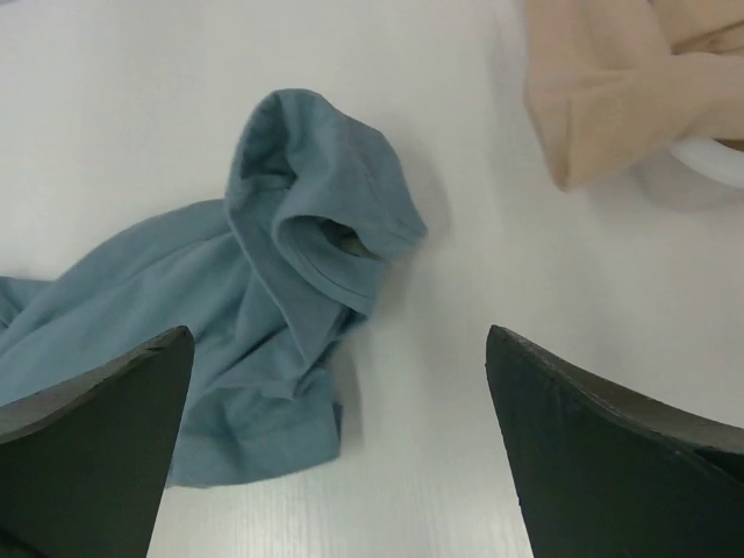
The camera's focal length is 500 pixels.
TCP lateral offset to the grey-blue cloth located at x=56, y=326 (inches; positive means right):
-6.8
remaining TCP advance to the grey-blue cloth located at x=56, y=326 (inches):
3.5
